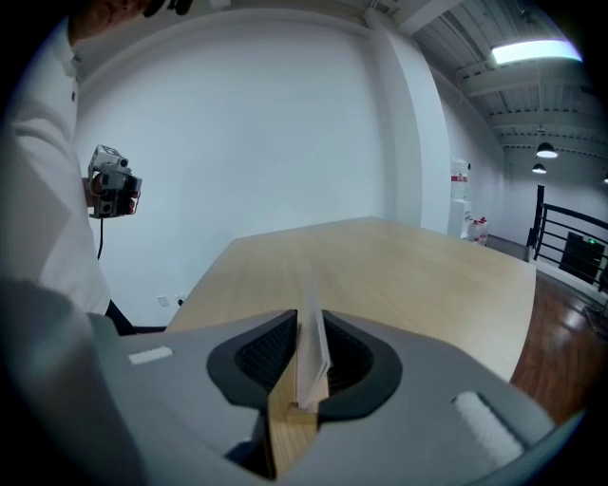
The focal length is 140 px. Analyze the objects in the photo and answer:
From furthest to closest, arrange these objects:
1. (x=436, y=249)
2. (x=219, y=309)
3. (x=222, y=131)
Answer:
(x=222, y=131) > (x=436, y=249) > (x=219, y=309)

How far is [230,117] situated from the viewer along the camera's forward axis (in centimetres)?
64.6

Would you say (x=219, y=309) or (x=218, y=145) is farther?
(x=218, y=145)

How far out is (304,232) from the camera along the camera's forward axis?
2.572 feet

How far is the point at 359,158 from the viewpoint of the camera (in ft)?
2.971

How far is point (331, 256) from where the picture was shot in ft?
1.485

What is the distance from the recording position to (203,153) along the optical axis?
2.209 ft

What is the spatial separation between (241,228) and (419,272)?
89.8 cm

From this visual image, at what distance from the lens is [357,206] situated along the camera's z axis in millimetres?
1006

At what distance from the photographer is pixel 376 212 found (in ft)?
3.477

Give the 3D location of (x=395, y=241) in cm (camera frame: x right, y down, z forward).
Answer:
(34.8, 0.2, 50.3)

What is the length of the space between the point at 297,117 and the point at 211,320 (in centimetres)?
107.4

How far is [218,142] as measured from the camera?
0.679 meters

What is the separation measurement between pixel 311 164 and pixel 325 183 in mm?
154

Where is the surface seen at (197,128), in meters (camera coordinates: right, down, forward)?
(-0.658, -0.685, 0.613)

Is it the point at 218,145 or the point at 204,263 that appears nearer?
the point at 218,145

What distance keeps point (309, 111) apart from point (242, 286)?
1049 mm
